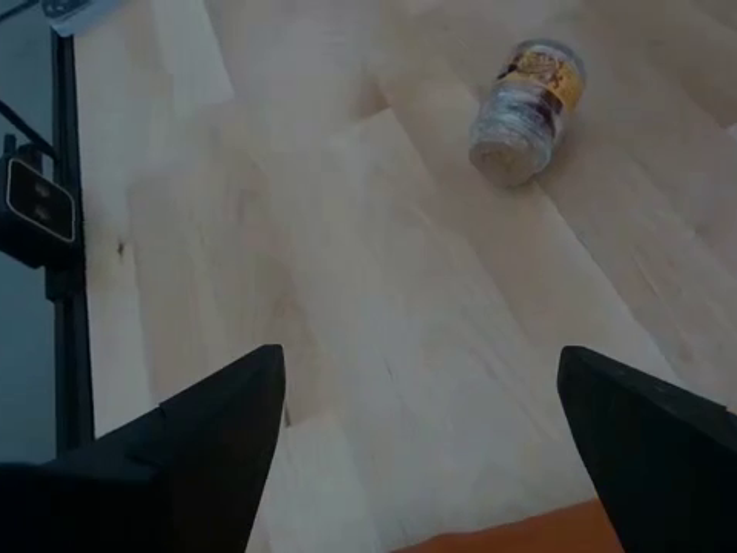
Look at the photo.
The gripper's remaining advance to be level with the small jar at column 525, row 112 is 0.137 metres.
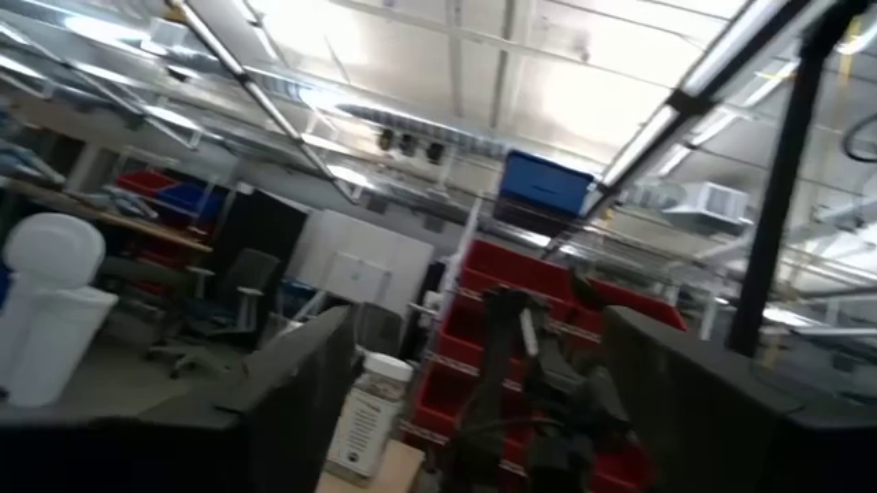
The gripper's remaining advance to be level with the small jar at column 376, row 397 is 0.226 metres.
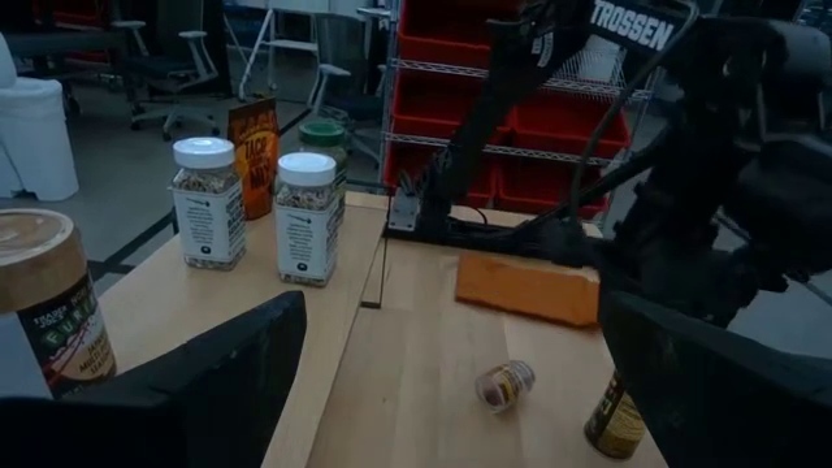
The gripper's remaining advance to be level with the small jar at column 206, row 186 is 0.225 metres.
